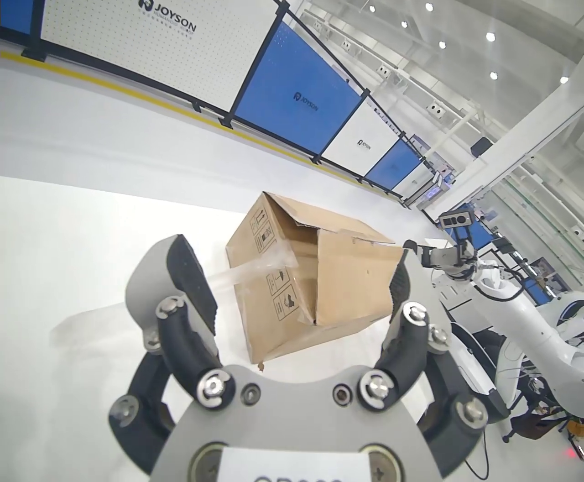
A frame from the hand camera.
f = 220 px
From where the picture was taken, the spot at pixel column 531, row 157 is about 4601 mm away.
From where the picture was taken, the spot at pixel column 401, row 43 is about 5925 mm away.
From where the picture was taken, the spot at pixel column 107, row 364 is about 245 mm away.
From where the picture was taken, the spot at pixel column 378, row 215 is about 3817 mm away.
From where the picture was taken, the spot at pixel column 271, row 255 is about 330 mm away.
